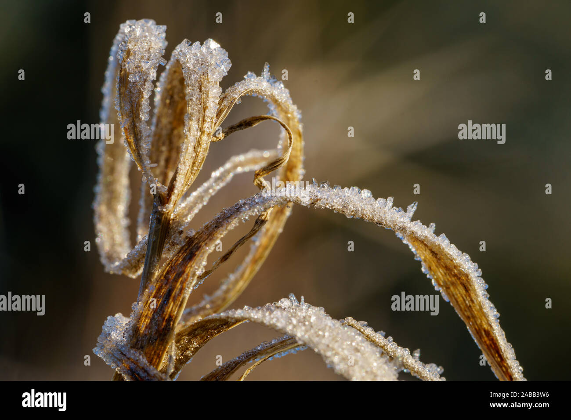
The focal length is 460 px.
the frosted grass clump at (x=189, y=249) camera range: 2.4in
